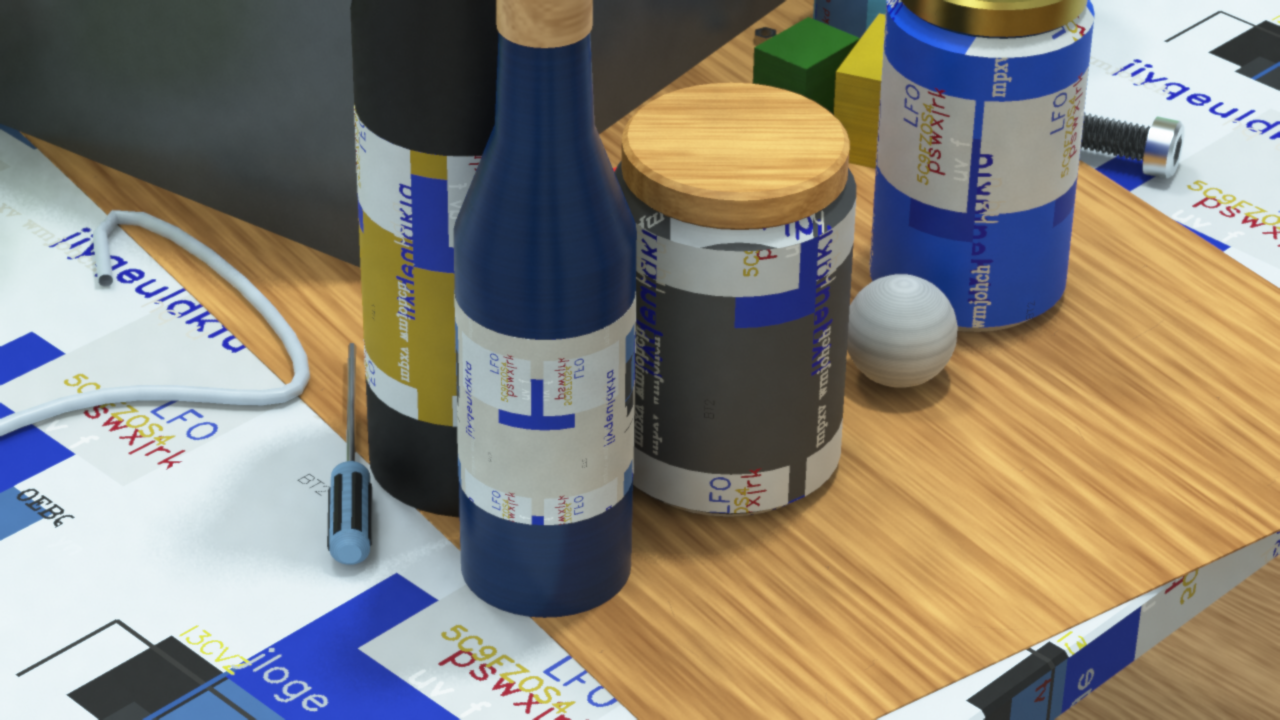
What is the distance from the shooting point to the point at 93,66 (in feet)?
4.334

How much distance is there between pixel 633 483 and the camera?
1156 millimetres

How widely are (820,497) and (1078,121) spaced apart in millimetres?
181

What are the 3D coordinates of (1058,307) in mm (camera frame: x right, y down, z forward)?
(165, -21, 1267)

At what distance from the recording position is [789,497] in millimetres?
1146

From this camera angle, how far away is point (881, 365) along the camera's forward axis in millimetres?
1198

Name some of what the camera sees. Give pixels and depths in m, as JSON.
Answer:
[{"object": "ball", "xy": [901, 331], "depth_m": 1.192}]

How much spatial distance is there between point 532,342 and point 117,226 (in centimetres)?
32.8

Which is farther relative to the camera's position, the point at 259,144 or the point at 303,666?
the point at 259,144

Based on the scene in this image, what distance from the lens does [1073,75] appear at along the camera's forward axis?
1.197 meters

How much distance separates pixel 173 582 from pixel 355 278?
0.201 meters

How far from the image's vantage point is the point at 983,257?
1.226 m

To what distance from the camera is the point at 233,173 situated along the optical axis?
4.271 feet

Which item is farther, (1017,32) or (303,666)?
(1017,32)

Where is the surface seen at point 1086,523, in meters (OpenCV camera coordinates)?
(0.160, 0.059, 1.151)

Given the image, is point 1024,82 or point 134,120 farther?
point 134,120

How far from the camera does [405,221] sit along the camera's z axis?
1.084 m

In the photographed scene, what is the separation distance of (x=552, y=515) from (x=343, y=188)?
242 millimetres
